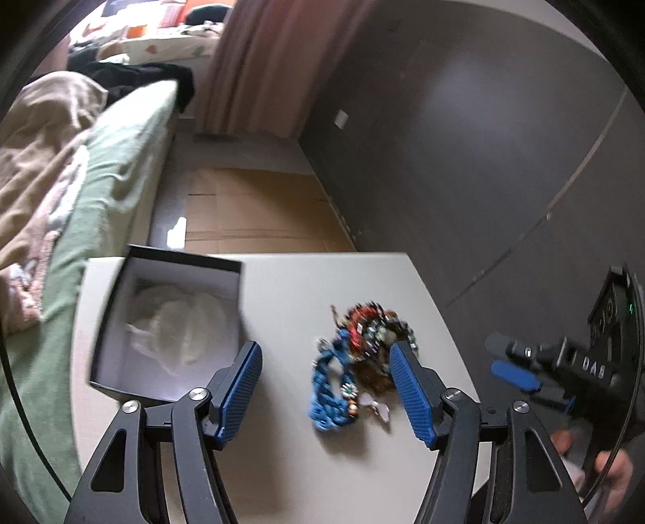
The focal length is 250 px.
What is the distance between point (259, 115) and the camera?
1.204 m

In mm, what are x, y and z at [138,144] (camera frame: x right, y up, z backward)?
(-416, 304, -377)

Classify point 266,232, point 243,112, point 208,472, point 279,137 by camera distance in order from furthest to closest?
point 279,137 > point 243,112 > point 266,232 > point 208,472

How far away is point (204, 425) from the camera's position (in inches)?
2.52

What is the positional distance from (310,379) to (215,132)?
147.7 cm

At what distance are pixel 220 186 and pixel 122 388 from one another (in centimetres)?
104.2

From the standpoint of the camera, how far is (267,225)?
95.1 cm

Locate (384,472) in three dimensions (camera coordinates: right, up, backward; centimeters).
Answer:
(5.7, -18.2, -17.8)

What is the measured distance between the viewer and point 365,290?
30.6 centimetres

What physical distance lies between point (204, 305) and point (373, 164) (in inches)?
36.46

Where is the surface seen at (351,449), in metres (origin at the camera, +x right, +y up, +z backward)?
(0.024, -0.153, -0.185)

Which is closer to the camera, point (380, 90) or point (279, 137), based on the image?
point (380, 90)

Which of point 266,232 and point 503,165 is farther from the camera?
point 266,232

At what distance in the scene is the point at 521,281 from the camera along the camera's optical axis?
0.471 meters

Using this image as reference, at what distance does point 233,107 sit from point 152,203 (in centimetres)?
84.0

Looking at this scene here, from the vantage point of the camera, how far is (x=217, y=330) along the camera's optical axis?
0.667 ft

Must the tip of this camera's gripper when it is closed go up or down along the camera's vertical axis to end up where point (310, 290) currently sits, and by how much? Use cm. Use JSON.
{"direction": "up", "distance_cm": 2.4}

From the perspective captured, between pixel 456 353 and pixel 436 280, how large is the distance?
0.459 meters

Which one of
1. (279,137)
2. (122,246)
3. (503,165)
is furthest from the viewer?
(279,137)

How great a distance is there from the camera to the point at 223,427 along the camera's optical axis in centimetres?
6.5

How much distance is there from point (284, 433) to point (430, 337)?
0.218 m

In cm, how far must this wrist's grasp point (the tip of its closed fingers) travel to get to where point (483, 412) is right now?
8.7

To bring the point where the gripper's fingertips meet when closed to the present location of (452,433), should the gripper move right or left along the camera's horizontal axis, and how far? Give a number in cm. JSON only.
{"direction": "right", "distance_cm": 3.8}

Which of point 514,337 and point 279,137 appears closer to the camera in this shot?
point 514,337

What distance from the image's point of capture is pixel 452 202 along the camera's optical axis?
636 millimetres

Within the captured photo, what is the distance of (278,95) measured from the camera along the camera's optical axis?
113.6cm

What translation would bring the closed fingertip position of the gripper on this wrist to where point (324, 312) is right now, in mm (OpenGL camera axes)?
(1, 0, -134)
